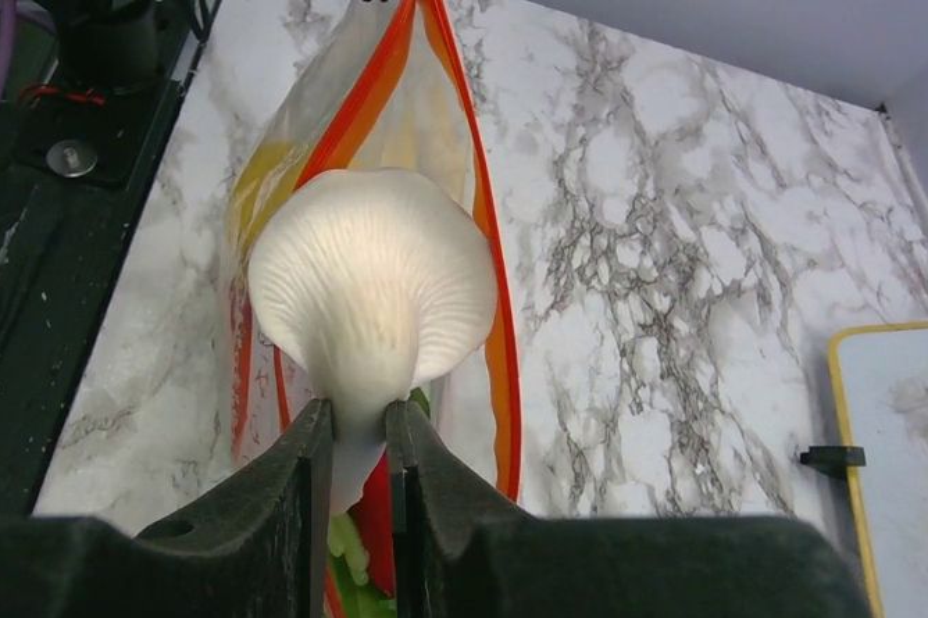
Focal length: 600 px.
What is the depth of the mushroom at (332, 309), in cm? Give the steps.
Physical size ≈ 5.4 cm
Opposite edges: (254, 247), (425, 382)
Size in pixels = √((425 − 254)² + (382 − 247)²) = 218 px
Depth = focal length × physical size / size in pixels = 600 × 5.4 / 218 = 14.9 cm
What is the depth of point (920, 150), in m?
0.656
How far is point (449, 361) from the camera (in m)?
0.156
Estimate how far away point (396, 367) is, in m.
0.139
